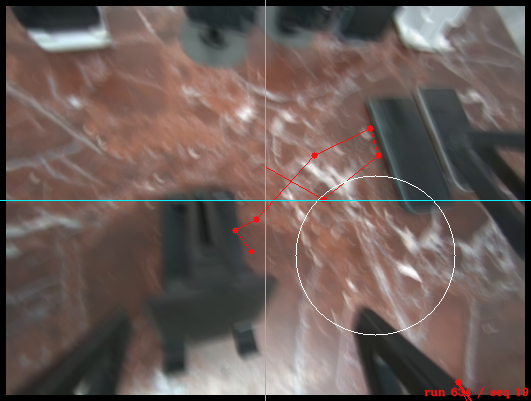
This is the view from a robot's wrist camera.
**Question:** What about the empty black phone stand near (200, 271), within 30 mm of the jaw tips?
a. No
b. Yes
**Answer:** a. No

